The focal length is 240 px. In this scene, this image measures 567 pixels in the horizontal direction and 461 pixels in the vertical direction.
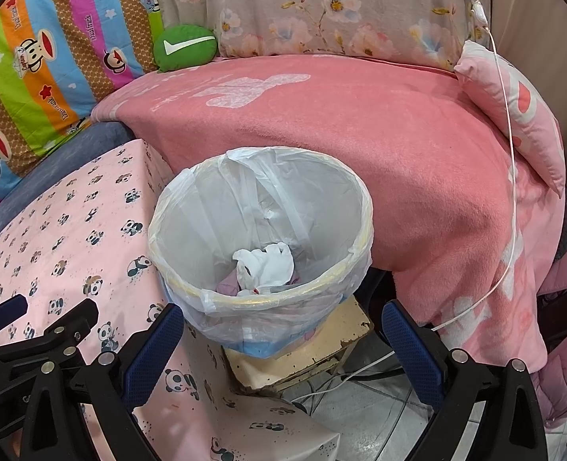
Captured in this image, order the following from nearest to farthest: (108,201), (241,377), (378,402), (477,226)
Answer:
1. (477,226)
2. (108,201)
3. (241,377)
4. (378,402)

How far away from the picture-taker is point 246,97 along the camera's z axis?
17.21 inches

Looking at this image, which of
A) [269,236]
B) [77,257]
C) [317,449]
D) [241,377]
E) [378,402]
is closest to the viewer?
[317,449]

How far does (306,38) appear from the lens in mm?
766

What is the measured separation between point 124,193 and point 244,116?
23.1 centimetres

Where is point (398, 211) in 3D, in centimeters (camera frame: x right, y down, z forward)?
(14.7, -2.5, 29.0)

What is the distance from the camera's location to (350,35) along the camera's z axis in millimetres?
666

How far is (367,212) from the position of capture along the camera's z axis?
0.762ft

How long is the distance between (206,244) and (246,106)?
0.253 metres

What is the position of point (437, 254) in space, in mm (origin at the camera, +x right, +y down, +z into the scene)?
(207, 30, 284)

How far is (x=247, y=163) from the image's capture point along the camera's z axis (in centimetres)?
32.8

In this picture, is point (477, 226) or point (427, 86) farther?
point (427, 86)

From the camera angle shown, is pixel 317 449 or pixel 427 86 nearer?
pixel 317 449

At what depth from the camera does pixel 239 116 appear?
0.379 metres

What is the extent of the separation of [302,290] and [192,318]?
0.362ft

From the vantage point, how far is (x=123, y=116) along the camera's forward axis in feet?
2.090

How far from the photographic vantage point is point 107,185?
0.360 metres

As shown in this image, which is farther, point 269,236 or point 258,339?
point 269,236

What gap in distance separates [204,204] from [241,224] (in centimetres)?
8.8

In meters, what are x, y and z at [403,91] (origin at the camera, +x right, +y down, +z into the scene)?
(0.252, -0.297, 0.416)

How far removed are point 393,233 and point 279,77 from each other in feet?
1.577

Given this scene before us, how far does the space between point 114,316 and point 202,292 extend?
107 millimetres

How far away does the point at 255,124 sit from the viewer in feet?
1.185
